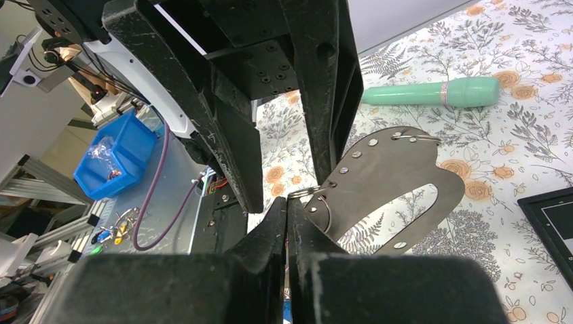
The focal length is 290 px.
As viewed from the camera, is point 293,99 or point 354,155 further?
point 293,99

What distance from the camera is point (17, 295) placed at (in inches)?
29.92

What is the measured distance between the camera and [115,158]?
2.504 ft

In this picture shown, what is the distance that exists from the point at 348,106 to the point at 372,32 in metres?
0.67

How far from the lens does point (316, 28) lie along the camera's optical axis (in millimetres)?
112

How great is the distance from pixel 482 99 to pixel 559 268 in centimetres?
23.8

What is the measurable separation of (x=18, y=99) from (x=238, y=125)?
258.3cm

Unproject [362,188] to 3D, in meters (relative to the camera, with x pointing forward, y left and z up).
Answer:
(0.141, -0.037, -0.013)

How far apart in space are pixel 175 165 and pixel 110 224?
0.736 ft

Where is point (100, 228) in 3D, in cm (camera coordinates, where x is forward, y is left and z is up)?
(77.0, 49.1, -17.6)

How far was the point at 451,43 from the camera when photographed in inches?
21.77

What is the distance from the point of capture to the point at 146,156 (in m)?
0.87

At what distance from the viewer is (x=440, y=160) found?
0.41 m

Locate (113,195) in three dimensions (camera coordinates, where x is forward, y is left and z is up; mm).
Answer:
(851, 504, -98)

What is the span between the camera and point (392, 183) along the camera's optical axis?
0.14 meters

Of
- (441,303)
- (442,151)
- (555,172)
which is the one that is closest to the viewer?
(441,303)

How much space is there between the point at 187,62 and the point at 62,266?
0.86m

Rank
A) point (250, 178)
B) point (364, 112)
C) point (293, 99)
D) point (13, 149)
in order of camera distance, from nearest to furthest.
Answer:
point (250, 178) → point (364, 112) → point (293, 99) → point (13, 149)

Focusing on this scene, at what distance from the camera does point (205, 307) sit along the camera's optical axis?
3.0 centimetres

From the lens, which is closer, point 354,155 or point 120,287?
point 120,287

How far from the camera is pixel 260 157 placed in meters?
0.18

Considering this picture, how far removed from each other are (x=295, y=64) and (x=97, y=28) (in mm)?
352

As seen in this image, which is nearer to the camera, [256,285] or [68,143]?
[256,285]
